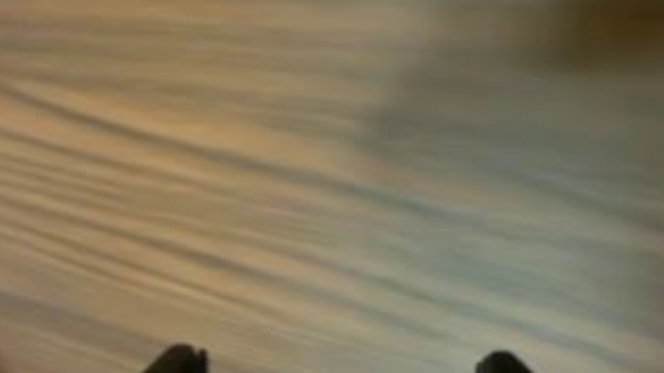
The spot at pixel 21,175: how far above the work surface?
0mm

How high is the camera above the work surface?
123mm

